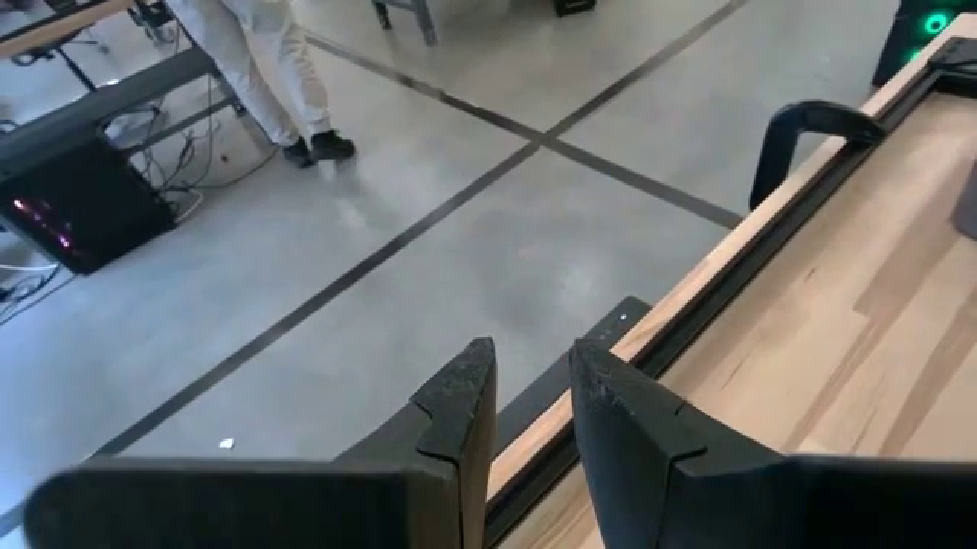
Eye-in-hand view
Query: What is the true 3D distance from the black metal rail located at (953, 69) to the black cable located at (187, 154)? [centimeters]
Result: 328.2 cm
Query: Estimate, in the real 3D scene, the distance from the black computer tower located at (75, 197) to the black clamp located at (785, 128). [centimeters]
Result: 268.9 cm
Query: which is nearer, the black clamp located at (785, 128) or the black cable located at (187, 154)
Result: the black clamp
